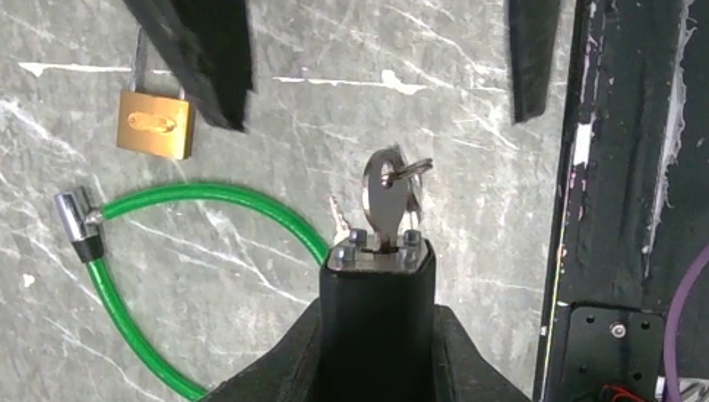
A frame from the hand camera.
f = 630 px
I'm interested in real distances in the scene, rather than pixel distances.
Report the point-to-point distance between the point at <505, 110> and the point at <636, 192>. Around 11.2 cm
What is the true 3D distance from the point at <328, 369> to the point at <559, 243>? Around 39.0 cm
I want to know how far the point at <480, 47> is from the point at <540, 145>. Around 8.3 cm
What's the range from the camera to the point at <480, 47>? Around 45.6 cm
